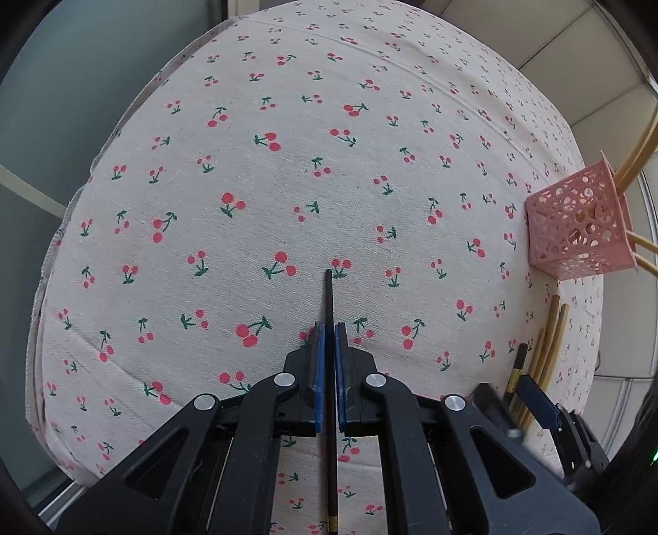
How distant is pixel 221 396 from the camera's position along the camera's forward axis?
0.364ft

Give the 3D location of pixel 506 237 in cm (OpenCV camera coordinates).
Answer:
(14.2, -2.6, 16.6)

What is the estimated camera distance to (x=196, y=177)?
0.124 meters

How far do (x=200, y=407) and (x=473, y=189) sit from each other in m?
0.208

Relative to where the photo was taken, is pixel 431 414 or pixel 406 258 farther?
pixel 406 258

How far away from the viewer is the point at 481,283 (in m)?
0.153

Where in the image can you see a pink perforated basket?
[575,231]

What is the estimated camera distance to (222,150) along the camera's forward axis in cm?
12.9

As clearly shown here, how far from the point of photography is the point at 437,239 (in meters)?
0.149

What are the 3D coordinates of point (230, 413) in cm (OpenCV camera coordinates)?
(-3.1, 4.6, 6.7)

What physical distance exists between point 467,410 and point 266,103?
192 mm

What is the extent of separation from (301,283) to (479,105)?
0.826 ft

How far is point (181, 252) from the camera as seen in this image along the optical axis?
0.384ft

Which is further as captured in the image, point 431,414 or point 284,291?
point 284,291

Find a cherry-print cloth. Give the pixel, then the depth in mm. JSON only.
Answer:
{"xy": [288, 173], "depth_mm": 135}

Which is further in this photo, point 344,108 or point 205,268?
point 344,108

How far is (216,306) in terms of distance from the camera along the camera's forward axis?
0.118 meters

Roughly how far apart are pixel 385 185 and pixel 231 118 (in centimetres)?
10.7

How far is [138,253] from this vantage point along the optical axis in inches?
4.38
